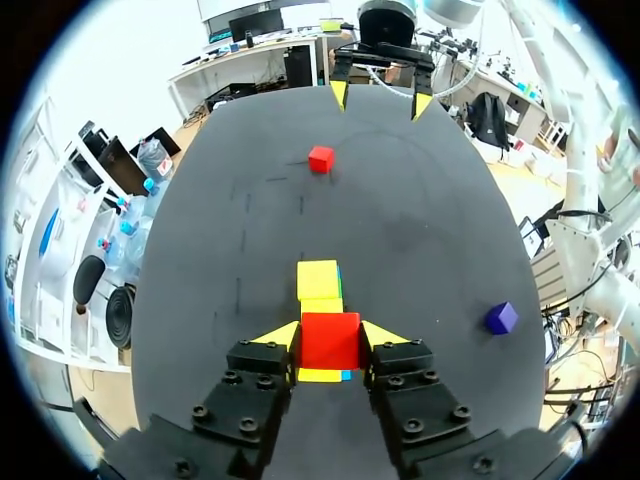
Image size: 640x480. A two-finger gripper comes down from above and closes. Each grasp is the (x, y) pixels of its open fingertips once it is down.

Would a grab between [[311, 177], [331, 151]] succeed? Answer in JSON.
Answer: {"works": true}

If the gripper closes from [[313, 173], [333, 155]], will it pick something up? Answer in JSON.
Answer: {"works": true}

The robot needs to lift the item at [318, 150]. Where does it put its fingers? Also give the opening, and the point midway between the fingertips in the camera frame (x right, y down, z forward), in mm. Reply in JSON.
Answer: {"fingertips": [[307, 160], [337, 167]], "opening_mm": 53, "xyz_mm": [-13, -131, 325]}

